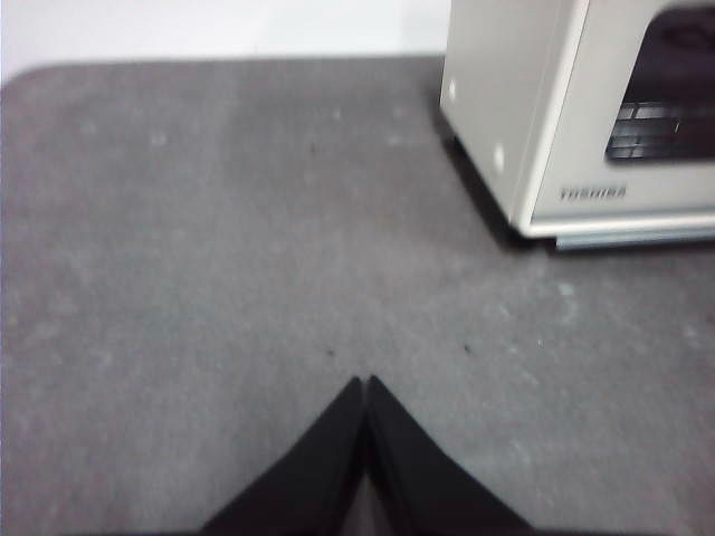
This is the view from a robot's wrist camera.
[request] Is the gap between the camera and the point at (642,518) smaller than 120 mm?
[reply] no
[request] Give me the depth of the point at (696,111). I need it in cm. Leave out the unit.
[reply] 27.5
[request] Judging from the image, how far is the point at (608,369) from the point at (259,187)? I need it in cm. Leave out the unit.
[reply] 28.1
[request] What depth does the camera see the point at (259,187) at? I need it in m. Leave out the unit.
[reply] 0.408
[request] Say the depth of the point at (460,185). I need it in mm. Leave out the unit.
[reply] 416
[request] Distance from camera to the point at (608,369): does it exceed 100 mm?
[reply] yes
